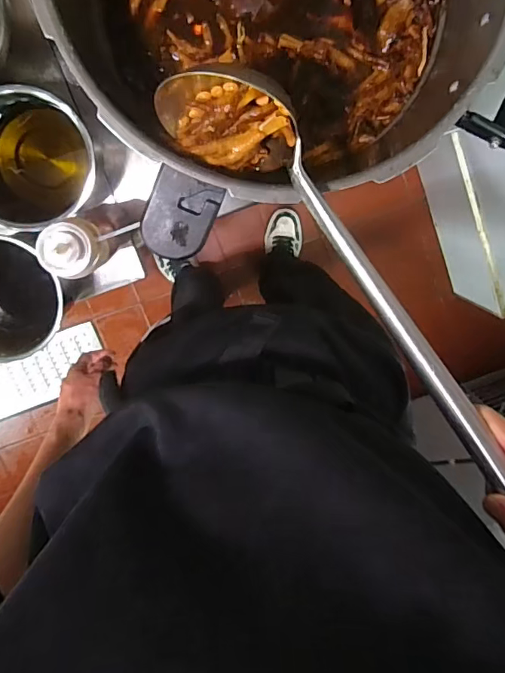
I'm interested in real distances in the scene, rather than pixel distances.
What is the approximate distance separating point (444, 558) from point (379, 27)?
0.48 m

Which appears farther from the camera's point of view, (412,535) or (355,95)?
(355,95)

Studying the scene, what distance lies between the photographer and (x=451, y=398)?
1.225 feet

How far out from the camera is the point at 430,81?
482 mm

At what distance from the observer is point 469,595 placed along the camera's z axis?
299mm

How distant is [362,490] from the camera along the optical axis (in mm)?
357

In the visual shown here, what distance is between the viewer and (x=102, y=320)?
153.1 cm

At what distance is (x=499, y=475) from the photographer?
1.233 feet

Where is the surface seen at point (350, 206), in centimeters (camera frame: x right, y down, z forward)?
(28.7, -38.7, 141.7)

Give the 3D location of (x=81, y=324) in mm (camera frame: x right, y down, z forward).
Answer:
(-517, -51, 1534)

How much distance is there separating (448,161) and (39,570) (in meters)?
1.39

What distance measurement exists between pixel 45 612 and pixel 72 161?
0.53 m

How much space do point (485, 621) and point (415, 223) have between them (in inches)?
52.60

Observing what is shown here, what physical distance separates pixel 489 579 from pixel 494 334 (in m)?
1.39

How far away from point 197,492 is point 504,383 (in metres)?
1.31

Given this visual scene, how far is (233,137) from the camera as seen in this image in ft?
1.25

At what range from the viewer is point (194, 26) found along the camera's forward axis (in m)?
0.47

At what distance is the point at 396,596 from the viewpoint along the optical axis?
0.30m

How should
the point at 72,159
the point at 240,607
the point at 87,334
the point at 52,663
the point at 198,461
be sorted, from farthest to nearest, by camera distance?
1. the point at 87,334
2. the point at 72,159
3. the point at 198,461
4. the point at 240,607
5. the point at 52,663

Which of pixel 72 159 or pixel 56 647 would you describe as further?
pixel 72 159

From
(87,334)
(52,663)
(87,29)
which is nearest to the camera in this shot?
(52,663)

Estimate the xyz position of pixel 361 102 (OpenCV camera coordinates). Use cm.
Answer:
(11.8, -25.6, 50.8)

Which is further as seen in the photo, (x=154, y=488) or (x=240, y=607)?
(x=154, y=488)
